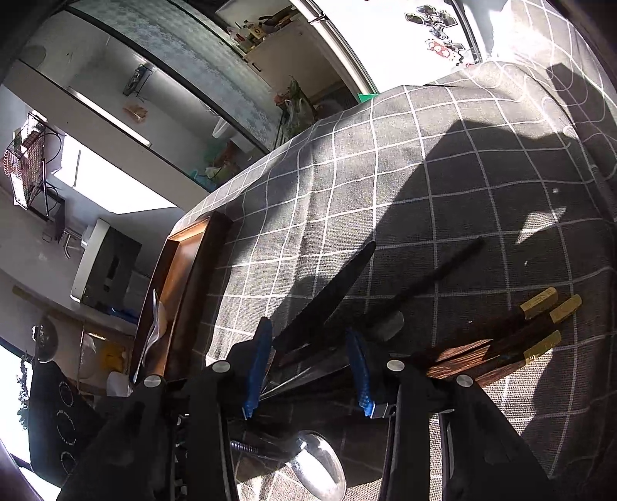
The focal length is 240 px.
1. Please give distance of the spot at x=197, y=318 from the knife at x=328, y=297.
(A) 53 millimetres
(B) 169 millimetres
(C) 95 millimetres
B
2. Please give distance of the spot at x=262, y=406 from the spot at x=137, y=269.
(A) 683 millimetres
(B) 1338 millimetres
B
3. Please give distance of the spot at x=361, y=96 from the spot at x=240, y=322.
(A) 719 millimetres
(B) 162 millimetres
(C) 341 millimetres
A
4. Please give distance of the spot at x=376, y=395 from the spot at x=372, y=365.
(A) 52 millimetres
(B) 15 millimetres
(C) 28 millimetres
B
